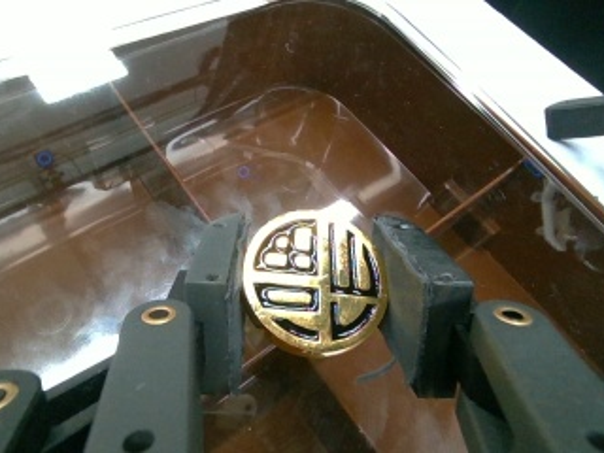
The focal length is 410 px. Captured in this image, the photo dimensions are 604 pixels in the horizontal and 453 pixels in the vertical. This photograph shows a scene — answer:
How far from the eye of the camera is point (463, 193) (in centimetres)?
21.1

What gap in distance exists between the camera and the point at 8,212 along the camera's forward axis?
0.584ft

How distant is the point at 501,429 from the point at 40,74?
0.18m

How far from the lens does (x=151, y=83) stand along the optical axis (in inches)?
7.23

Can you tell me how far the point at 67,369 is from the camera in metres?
0.16

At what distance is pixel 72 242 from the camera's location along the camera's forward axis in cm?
18.0

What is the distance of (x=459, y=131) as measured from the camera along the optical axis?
19.6cm

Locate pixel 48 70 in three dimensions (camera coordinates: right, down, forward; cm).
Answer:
(-9.7, -6.0, 14.9)

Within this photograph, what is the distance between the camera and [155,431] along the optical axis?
47 millimetres

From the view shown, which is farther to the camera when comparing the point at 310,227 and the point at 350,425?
the point at 350,425

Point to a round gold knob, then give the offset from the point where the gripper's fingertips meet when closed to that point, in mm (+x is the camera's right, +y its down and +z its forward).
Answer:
(314, 284), offset (1, 5, -21)

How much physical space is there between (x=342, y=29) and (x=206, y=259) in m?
0.17

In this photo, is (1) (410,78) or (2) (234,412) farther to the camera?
(1) (410,78)

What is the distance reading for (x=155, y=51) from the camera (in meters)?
0.17

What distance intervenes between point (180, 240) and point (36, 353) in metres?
0.07

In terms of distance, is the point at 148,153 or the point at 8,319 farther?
the point at 148,153

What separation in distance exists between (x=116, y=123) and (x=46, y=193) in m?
0.05

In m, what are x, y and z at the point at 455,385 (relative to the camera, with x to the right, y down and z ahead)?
(0.029, 0.030, 0.080)
